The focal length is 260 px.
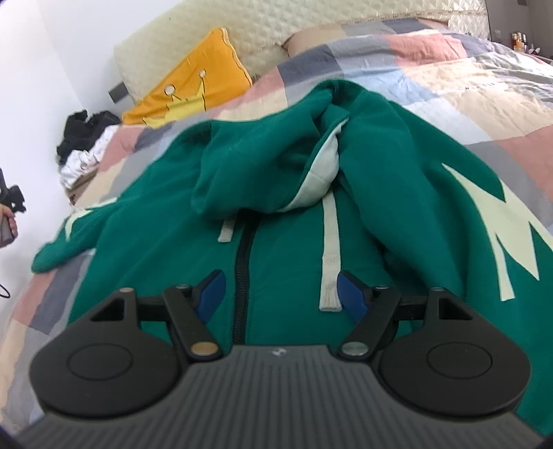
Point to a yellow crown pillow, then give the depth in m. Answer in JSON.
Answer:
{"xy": [194, 86], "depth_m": 0.857}

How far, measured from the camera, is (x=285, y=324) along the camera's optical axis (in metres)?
0.168

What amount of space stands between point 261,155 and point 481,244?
0.212 metres

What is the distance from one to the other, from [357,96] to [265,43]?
72.7 centimetres

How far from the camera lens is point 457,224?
0.172 m

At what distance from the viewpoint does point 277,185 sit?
0.841ft

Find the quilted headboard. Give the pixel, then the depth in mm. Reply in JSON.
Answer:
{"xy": [276, 24], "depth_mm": 826}

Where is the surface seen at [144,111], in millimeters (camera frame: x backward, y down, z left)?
(-940, -442, 594)

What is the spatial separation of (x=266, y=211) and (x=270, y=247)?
0.135 ft

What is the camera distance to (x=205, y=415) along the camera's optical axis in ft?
0.114

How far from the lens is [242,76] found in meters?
0.860

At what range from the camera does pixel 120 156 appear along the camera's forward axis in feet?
2.639

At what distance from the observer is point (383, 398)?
0.038m

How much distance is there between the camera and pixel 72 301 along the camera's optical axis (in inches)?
12.28

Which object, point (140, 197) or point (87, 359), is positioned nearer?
point (87, 359)

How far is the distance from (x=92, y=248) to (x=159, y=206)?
199 mm

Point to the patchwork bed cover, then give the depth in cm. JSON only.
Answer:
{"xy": [476, 79], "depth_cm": 43.5}

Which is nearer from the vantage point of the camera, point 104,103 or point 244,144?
point 244,144

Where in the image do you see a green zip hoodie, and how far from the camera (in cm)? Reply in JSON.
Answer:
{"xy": [276, 193], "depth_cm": 25.5}

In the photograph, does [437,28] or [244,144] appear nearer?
[244,144]

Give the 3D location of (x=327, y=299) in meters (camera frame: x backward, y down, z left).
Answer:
(-0.159, 0.057, -0.030)
